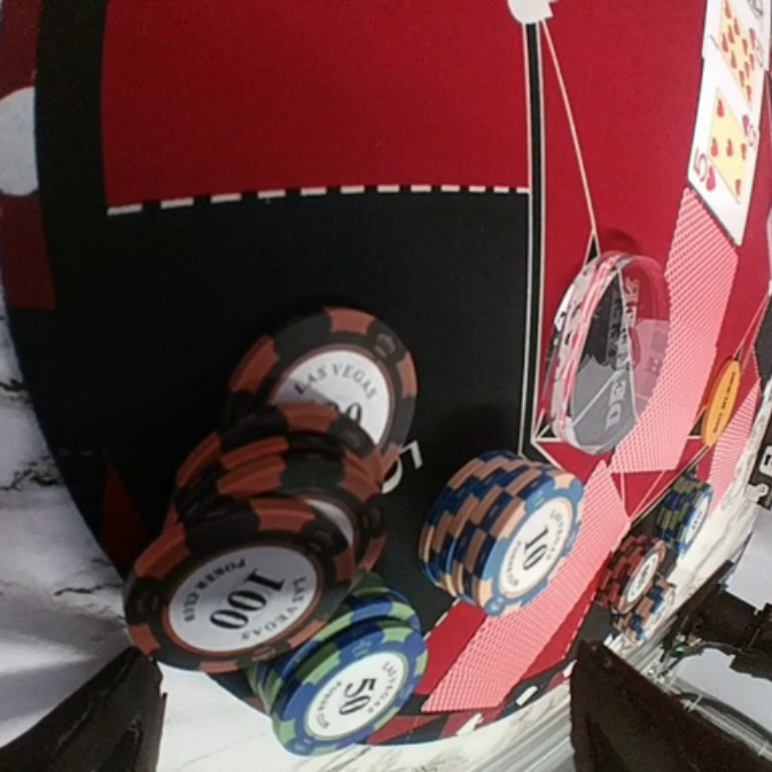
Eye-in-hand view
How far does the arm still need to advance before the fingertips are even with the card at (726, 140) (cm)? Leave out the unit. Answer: 13.9
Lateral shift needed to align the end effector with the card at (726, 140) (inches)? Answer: right 5.9
